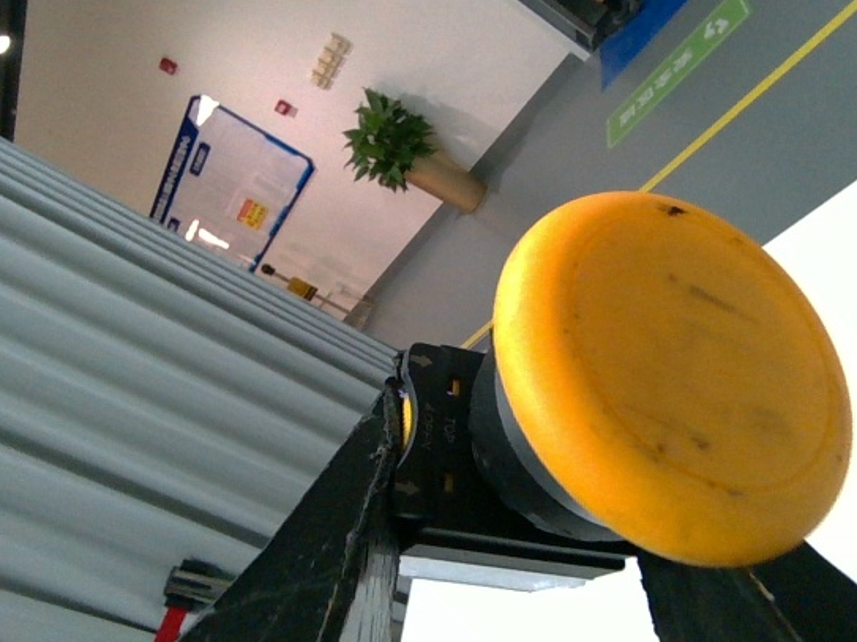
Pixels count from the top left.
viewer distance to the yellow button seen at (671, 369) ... 5.8 centimetres.
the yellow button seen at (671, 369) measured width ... 3.8 centimetres.
